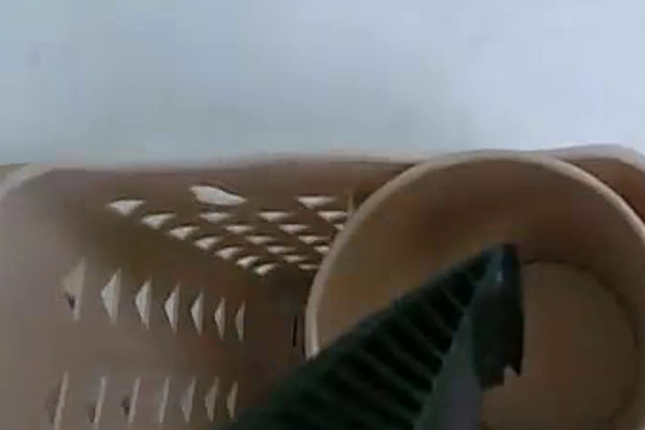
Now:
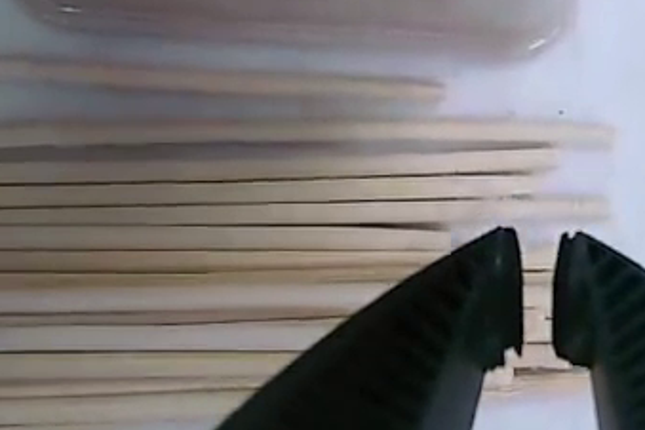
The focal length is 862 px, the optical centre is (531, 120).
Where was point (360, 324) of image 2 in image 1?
on the gripper
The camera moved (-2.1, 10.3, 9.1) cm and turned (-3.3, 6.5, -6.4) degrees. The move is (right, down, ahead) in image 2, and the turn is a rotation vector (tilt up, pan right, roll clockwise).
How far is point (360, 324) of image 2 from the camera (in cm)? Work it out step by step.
Same point in image 1: it moves with the camera, so can't triangulate
Depth ≈ 11.0 cm
